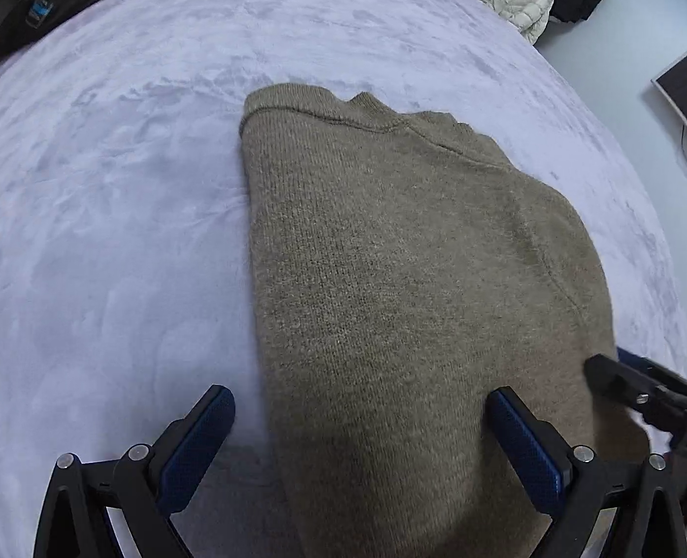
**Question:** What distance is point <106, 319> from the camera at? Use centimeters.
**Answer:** From the viewpoint of this photo, point <106, 319> is 10.0 cm away.

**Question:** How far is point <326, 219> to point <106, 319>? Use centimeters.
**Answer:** Point <326, 219> and point <106, 319> are 10.2 cm apart.

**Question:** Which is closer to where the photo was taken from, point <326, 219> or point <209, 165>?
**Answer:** Of point <209, 165> and point <326, 219>, the one nearer the lens is point <326, 219>.

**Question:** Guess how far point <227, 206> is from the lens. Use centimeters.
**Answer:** Seen from the camera, point <227, 206> lies at a depth of 13.6 cm.

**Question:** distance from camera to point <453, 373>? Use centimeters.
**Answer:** The z-distance from the camera to point <453, 373> is 10.1 cm.

